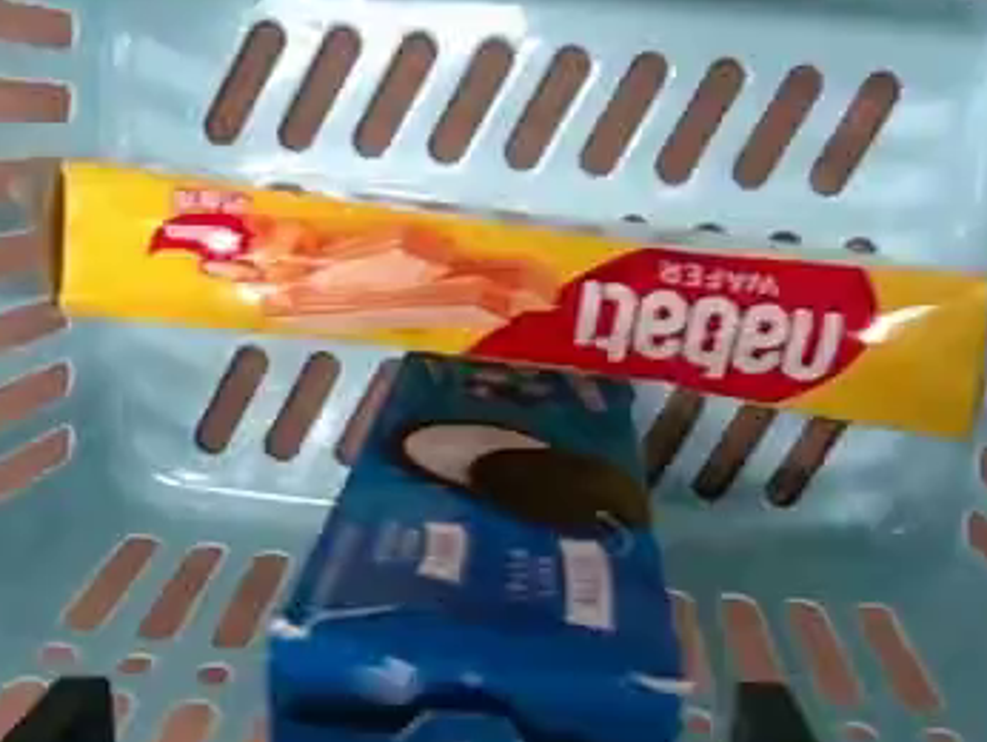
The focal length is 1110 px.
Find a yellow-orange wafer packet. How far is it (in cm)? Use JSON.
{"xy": [512, 286], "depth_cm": 22.4}
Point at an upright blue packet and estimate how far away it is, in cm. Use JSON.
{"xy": [469, 714], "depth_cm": 16.1}
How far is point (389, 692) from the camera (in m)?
0.16
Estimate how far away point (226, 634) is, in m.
0.28
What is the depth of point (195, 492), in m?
0.34
